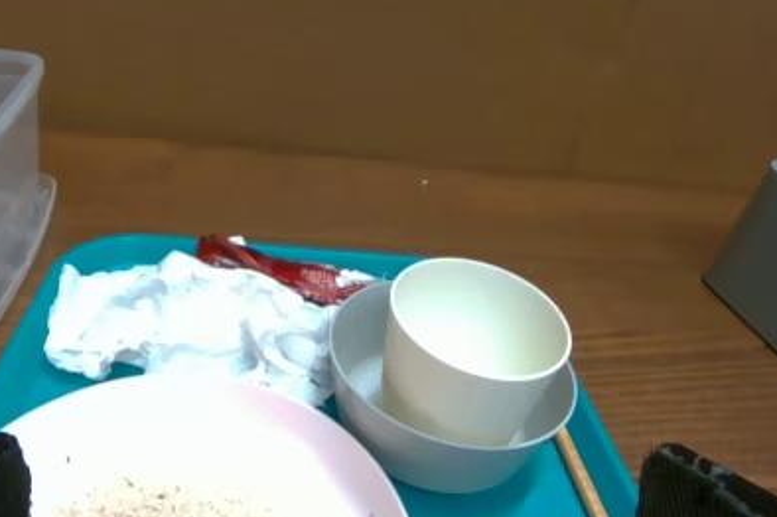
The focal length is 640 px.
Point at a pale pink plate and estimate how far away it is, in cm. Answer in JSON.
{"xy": [180, 429], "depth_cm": 29.2}
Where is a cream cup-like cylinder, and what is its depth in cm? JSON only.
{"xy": [478, 350], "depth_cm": 30.1}
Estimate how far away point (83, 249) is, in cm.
39.9
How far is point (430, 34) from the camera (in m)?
0.561
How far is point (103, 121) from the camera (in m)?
0.577
